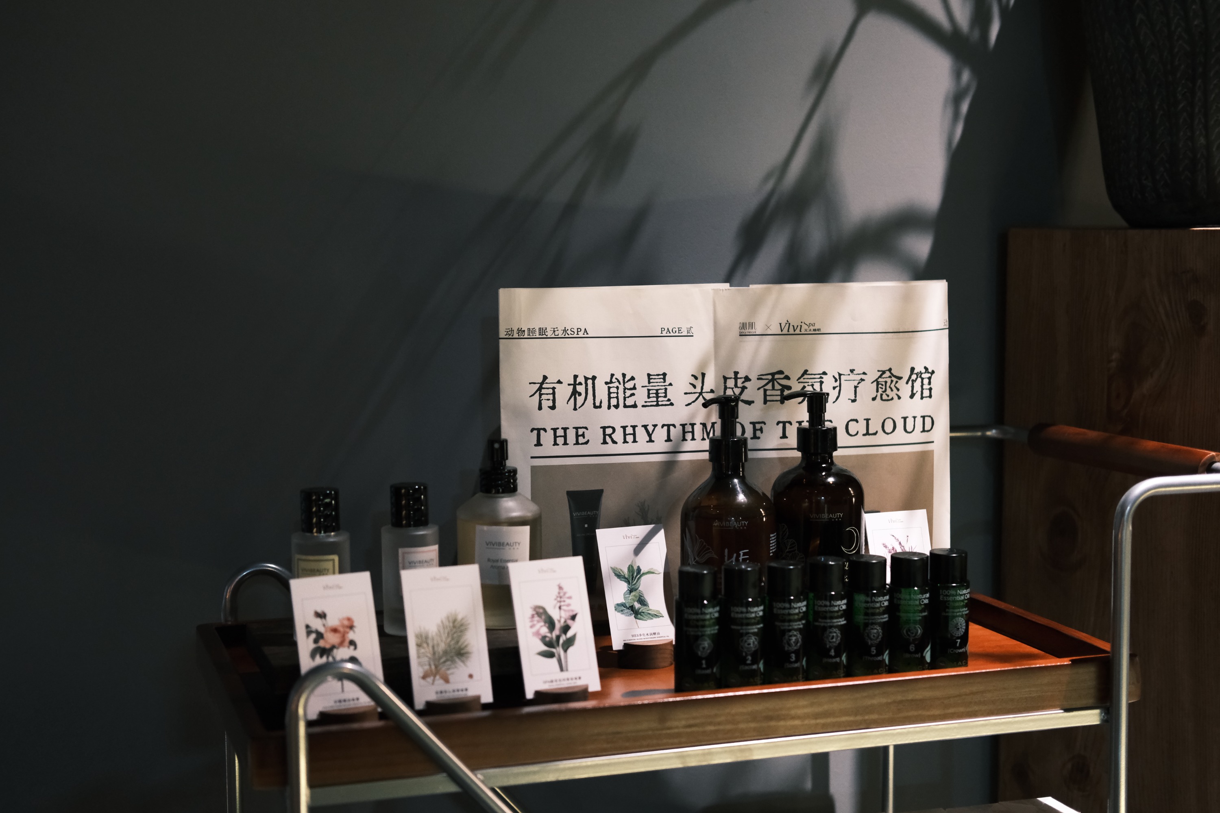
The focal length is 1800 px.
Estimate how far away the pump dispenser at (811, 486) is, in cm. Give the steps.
Edges: (818, 391), (818, 556)
Physical size ≈ 13.3 cm
Apparent size = 556 - 391 = 165 px
Depth = focal length · physical size / apparent size = 1800 · 13.3 / 165 = 145.1 cm
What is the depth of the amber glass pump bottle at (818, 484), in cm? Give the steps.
Edges: (815, 391), (818, 555)
Physical size ≈ 13.3 cm
Apparent size = √((818 - 815)² + (555 - 391)²) = 164 px
Depth = focal length · physical size / apparent size = 1800 · 13.3 / 164 = 146.0 cm
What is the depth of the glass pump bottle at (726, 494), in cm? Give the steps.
Edges: (718, 395), (718, 571)
Physical size ≈ 13.9 cm
Apparent size = 571 - 395 = 176 px
Depth = focal length · physical size / apparent size = 1800 · 13.9 / 176 = 142.2 cm
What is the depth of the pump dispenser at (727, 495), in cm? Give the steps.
Edges: (719, 395), (718, 571)
Physical size ≈ 13.9 cm
Apparent size = √((719 - 718)² + (571 - 395)²) = 176 px
Depth = focal length · physical size / apparent size = 1800 · 13.9 / 176 = 142.2 cm
